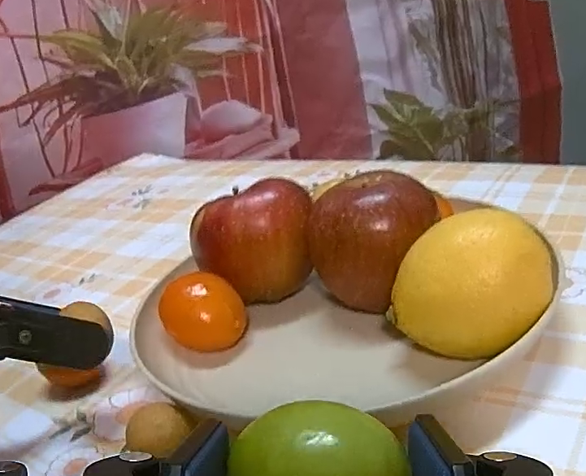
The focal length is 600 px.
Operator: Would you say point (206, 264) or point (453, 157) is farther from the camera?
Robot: Point (453, 157).
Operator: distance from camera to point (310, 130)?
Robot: ~87.5cm.
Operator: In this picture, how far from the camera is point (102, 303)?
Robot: ~36.9cm.
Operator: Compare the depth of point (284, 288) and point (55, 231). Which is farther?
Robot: Point (55, 231).
